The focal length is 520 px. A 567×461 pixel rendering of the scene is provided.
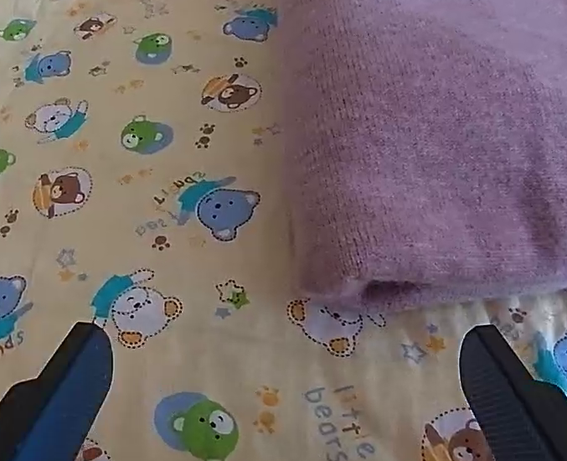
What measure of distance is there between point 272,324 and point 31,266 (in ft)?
0.394

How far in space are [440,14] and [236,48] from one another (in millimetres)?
143

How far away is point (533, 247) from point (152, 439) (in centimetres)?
16.2

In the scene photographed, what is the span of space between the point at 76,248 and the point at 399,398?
16.0cm

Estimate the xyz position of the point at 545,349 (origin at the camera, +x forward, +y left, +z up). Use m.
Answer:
(0.200, -0.113, -0.053)

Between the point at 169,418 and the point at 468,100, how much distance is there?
16.9 centimetres

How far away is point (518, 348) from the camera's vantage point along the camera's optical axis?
201 millimetres

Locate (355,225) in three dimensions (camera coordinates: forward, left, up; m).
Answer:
(0.172, -0.024, 0.001)

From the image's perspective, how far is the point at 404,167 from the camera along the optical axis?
0.185 m

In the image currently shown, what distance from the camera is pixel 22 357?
20.1 cm

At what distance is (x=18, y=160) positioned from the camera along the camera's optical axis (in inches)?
10.55

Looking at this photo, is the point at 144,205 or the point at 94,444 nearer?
the point at 94,444

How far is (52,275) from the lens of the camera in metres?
0.227

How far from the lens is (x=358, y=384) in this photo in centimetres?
19.6

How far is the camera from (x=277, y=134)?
27.4 cm

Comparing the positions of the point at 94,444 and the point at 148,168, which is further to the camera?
the point at 148,168

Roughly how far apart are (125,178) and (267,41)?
5.18 inches

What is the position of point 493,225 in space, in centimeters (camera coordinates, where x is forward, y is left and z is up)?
(18.5, -7.9, 0.1)

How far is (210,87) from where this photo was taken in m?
0.295

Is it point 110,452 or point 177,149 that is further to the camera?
point 177,149

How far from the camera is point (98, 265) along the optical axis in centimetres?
23.0
